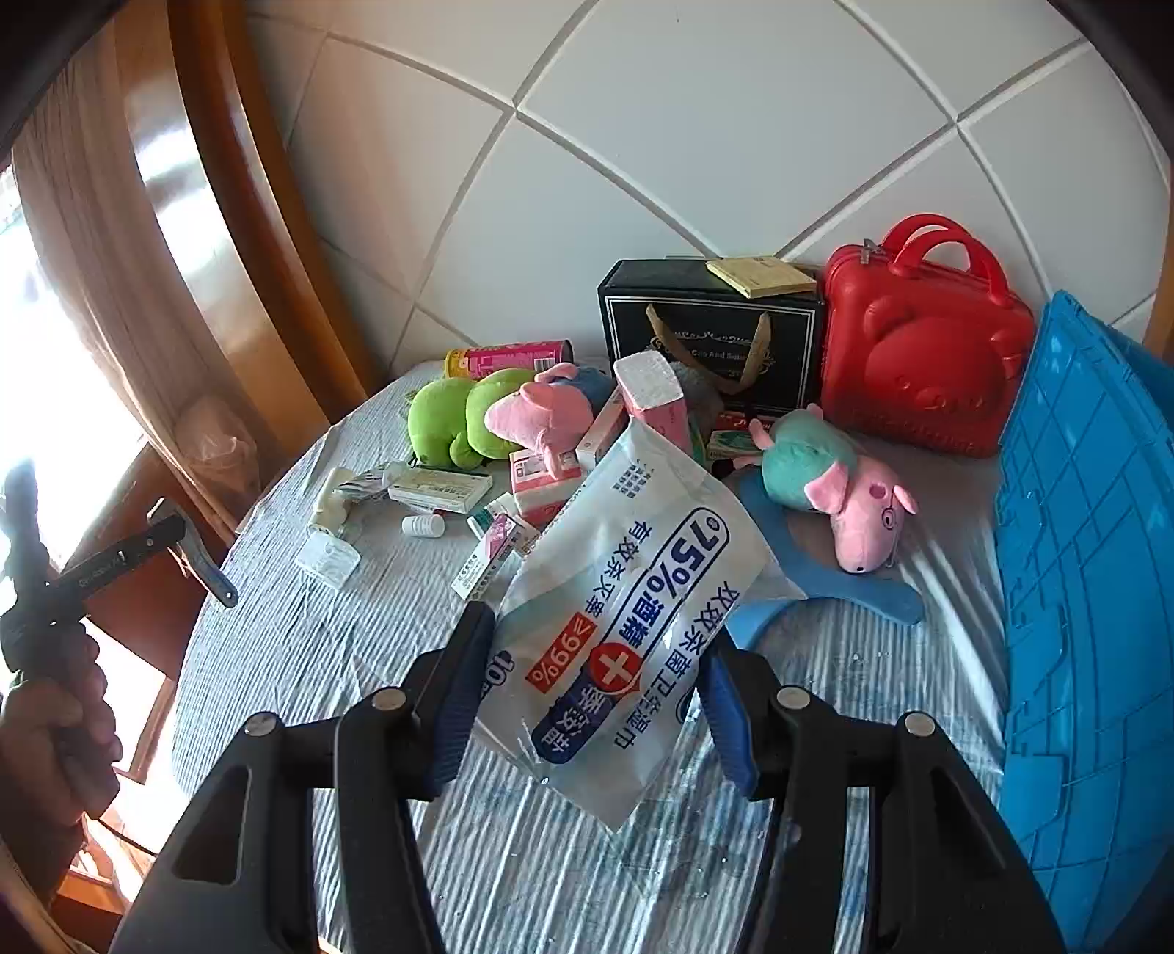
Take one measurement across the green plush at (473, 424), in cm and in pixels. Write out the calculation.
Actual span ≈ 11.6 cm
Edges: (467, 379), (480, 464)
Span in the image = √((480 - 467)² + (464 - 379)²) = 86 px
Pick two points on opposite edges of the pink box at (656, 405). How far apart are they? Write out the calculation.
Actual span ≈ 5.2 cm
Edges: (631, 415), (683, 396)
Span in the image = √((683 - 631)² + (415 - 396)²) = 55 px
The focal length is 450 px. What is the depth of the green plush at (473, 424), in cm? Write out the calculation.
Depth = focal length × actual span / span in the image = 450 × 11.6 / 86 = 60.7 cm
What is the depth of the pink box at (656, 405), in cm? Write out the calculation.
Depth = focal length × actual span / span in the image = 450 × 5.2 / 55 = 42.5 cm
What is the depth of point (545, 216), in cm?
58.1
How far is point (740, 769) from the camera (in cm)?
6.6
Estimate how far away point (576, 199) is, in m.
0.55
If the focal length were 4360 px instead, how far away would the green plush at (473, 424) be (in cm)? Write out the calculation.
Depth = focal length × actual span / span in the image = 4360 × 11.6 / 86 = 588.1 cm
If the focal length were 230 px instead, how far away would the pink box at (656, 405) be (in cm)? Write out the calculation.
Depth = focal length × actual span / span in the image = 230 × 5.2 / 55 = 21.7 cm
